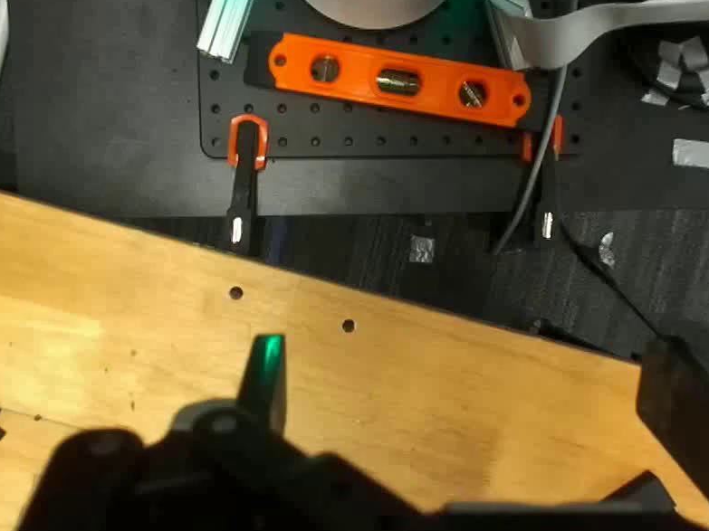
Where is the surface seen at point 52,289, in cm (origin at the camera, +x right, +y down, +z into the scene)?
(-20.6, 1.6, 44.9)

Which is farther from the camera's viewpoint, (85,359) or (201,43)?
(201,43)

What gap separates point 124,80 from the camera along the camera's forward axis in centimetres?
52.1

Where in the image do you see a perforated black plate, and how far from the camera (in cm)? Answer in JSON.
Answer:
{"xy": [301, 128], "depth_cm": 51.9}

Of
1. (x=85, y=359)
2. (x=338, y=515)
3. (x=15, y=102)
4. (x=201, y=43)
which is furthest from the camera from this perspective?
(x=15, y=102)

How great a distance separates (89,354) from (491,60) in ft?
1.201

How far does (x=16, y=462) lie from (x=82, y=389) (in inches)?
2.73

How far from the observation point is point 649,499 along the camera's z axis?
0.470 meters

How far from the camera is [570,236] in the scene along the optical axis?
4.583 feet

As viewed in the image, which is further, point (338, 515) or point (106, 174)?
point (106, 174)

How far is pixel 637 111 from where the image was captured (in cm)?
53.7

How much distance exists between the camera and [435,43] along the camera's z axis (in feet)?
1.670

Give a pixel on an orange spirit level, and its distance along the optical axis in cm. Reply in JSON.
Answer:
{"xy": [398, 80], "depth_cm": 50.1}

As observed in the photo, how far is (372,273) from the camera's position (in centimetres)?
137.6

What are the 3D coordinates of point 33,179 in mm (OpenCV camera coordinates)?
(-257, -69, 526)

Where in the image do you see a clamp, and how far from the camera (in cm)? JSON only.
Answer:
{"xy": [244, 177], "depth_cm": 50.0}

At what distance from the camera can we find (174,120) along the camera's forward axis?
1.725 ft

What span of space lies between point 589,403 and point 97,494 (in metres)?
0.436

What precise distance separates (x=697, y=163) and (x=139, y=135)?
44.9cm

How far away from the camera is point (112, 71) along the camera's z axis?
1.708 ft
